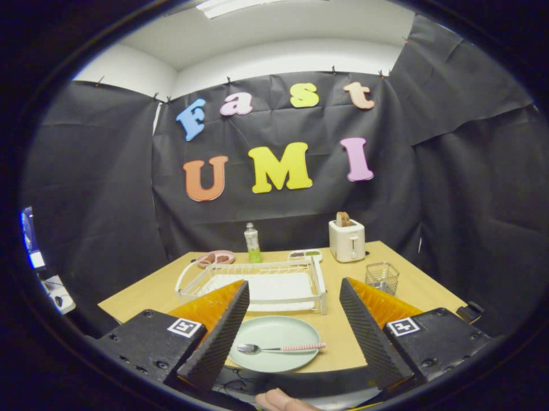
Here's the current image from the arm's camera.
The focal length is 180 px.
* **the spot at pixel (287, 226) depth value (centimetres):** 103.0
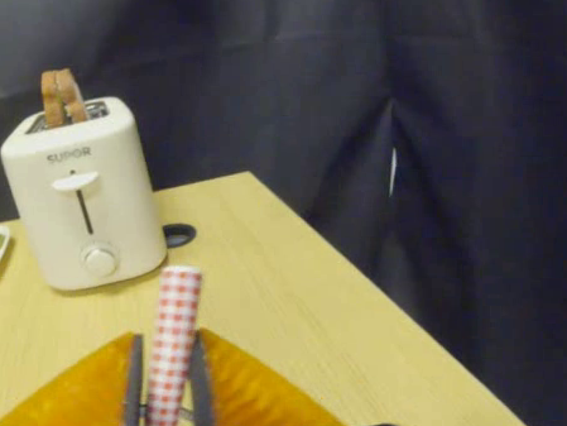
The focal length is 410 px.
* **the spot at pixel (279, 422) depth value (centimetres):** 9.3
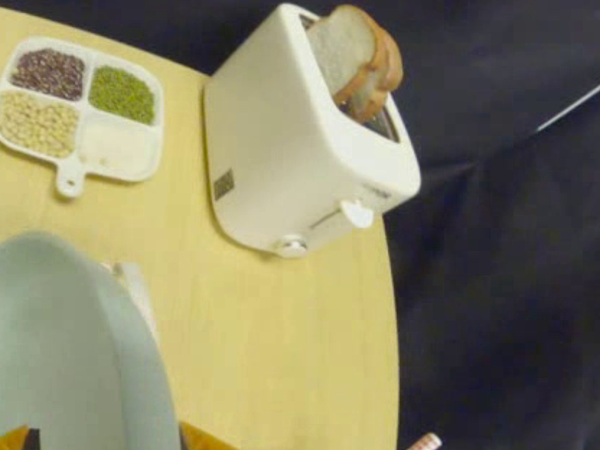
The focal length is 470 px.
* **the spot at pixel (198, 159) depth value (centimetres):** 50.8
